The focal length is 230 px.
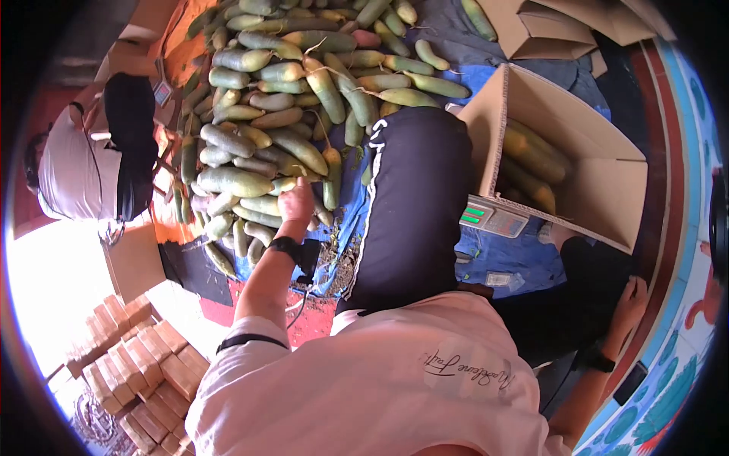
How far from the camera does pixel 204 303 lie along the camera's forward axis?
0.929 m

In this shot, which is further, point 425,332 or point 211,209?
point 211,209

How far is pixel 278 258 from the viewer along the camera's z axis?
0.400m

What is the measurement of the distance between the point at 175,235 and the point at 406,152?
1.165 m

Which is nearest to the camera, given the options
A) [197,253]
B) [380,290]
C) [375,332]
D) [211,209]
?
[375,332]

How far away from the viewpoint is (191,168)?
1.980ft

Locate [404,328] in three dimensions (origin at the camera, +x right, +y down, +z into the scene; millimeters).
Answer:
(37, 109, 233)

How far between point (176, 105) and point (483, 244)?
1.398 m

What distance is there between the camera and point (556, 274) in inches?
27.43

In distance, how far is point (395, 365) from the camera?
0.662ft

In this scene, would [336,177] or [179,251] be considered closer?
[336,177]

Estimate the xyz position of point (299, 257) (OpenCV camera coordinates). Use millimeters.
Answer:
(-139, 59, 443)

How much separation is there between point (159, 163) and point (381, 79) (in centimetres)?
96.6

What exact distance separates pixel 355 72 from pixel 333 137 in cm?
21.0

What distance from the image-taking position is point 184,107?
629 mm

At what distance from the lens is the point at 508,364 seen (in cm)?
19.9

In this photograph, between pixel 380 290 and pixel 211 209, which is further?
pixel 211 209

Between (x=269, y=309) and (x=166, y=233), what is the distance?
1.026 meters

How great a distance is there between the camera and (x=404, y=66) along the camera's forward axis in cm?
56.5

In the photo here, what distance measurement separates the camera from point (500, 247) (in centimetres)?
68.8

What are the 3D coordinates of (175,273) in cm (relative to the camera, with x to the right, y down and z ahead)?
(-103.5, 24.4, 90.4)

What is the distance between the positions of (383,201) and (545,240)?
0.686 m

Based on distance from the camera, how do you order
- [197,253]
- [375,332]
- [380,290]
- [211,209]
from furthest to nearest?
[197,253] > [211,209] > [380,290] > [375,332]
